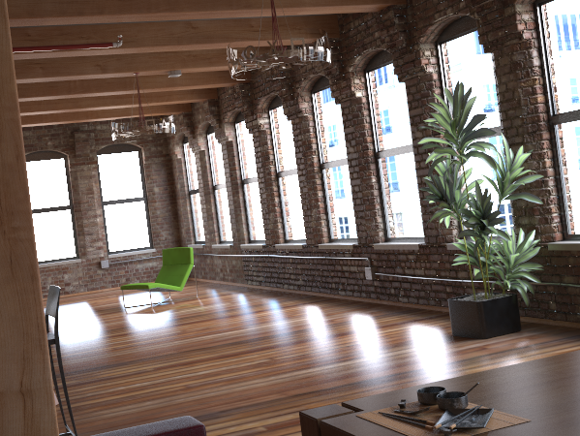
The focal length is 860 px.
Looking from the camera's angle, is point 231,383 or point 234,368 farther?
point 234,368

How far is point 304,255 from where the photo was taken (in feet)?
38.6

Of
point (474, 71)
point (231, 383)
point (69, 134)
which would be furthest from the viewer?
point (69, 134)

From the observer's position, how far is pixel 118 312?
40.5 feet

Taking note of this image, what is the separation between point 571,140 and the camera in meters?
7.14

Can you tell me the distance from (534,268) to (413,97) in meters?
2.45

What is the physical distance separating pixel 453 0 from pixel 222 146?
688 centimetres

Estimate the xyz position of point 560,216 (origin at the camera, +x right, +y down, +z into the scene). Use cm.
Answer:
(226, -1, 734)

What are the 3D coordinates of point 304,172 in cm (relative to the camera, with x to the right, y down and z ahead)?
(19, -60, 1144)

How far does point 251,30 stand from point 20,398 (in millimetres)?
7254

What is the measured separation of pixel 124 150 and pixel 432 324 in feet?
33.6

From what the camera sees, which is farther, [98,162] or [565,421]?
[98,162]

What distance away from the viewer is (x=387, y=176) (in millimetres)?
9841

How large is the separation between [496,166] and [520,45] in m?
1.15

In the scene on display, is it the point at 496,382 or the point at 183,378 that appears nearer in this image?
the point at 496,382

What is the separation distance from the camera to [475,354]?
6.51m

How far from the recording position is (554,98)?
7290mm

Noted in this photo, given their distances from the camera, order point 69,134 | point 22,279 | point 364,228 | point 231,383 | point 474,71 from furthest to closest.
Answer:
point 69,134
point 364,228
point 474,71
point 231,383
point 22,279

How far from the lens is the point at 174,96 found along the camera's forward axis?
541 inches

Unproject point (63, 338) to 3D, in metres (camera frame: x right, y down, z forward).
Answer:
(-2.71, 1.44, 10.15)

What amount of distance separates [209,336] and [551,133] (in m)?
3.94

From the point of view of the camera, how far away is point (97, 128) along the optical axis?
16548 millimetres

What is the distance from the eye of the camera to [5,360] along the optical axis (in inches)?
112
